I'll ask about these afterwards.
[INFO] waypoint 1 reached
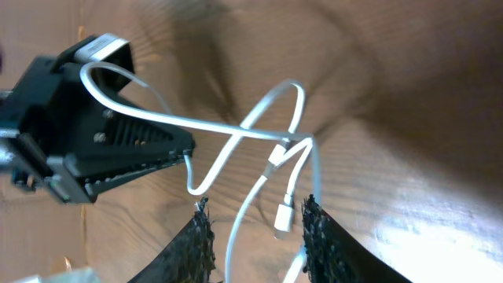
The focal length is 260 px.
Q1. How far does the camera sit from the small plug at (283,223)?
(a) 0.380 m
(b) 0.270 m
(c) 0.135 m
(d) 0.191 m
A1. d

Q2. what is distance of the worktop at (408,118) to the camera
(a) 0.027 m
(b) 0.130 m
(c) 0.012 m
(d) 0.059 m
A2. b

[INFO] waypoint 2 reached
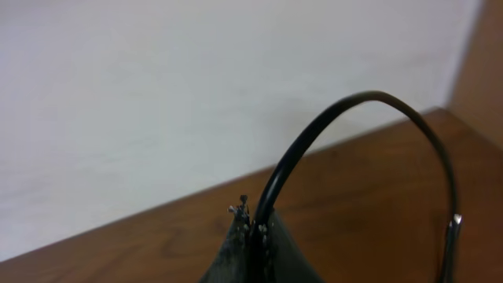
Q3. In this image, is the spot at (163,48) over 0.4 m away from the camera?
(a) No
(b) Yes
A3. a

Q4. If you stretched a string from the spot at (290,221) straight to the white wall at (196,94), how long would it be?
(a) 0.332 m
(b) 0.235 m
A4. b

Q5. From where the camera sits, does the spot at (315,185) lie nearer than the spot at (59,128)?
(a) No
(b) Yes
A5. a

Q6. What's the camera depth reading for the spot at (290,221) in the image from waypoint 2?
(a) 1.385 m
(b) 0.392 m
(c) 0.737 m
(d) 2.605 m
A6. b

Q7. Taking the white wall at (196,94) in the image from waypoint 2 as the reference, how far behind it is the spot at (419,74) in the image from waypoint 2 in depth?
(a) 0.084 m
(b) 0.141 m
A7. a

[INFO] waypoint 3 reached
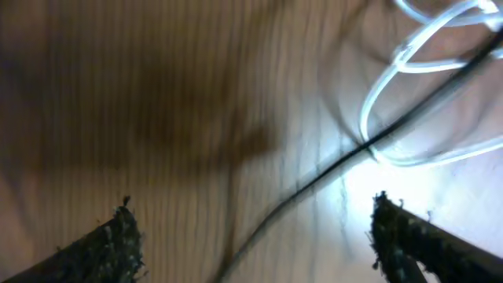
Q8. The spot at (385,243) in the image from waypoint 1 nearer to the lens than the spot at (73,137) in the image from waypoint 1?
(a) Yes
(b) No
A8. a

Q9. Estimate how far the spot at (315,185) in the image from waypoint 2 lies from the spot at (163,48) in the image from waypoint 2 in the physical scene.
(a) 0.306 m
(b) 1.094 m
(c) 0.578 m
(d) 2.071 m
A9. a

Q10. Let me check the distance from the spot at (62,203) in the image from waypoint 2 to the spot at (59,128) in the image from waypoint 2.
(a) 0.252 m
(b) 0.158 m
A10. b

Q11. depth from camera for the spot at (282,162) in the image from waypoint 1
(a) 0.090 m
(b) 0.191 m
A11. b

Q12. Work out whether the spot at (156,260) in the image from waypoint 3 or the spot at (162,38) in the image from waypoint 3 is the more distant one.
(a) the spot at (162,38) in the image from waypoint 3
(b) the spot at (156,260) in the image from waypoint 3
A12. b

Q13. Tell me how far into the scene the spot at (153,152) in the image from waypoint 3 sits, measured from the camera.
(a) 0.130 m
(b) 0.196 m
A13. a

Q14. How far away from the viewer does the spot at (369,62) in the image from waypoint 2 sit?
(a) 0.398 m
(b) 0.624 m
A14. a

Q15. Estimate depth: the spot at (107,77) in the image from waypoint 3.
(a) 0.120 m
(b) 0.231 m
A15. a

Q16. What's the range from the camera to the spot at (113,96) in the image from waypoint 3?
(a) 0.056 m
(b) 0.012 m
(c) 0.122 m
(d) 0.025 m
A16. c

